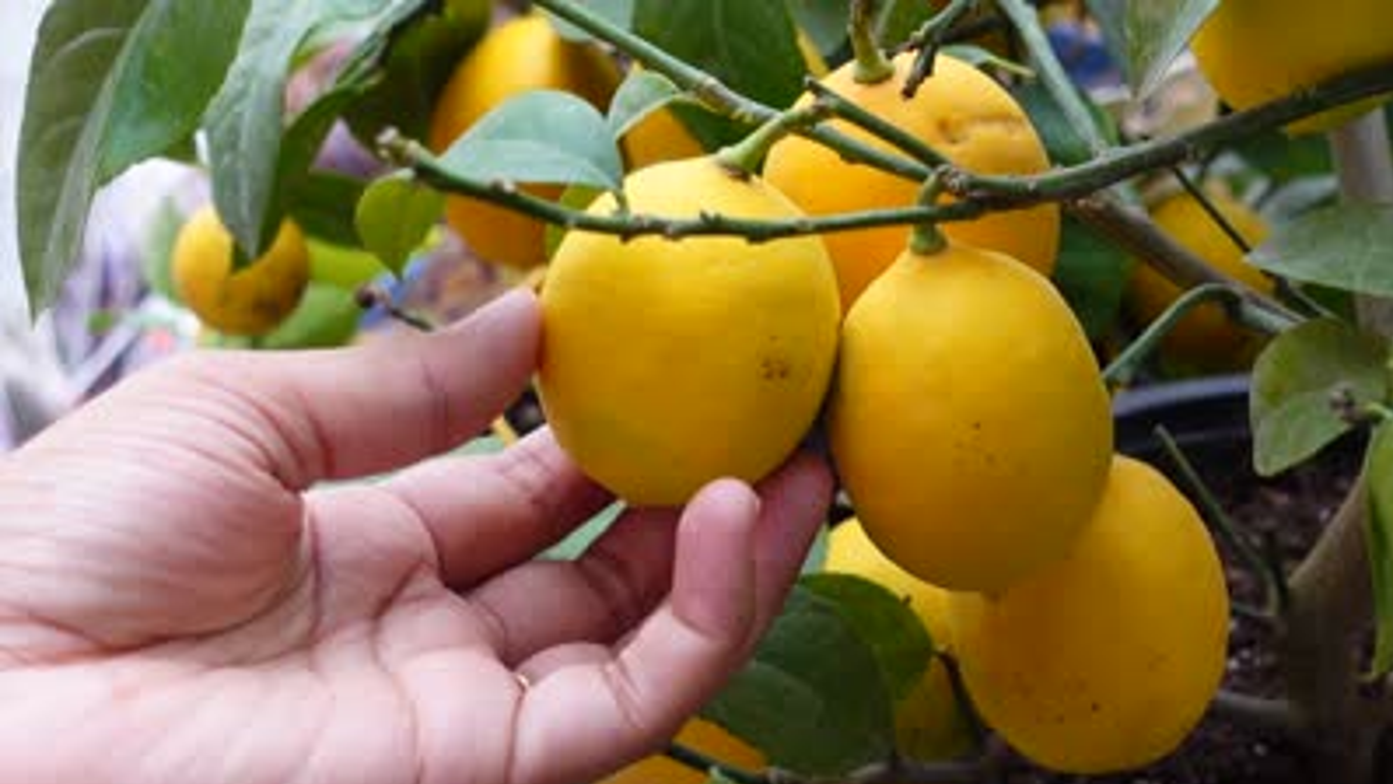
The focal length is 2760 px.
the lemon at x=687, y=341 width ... 64 mm.
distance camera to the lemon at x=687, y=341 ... 572 mm.
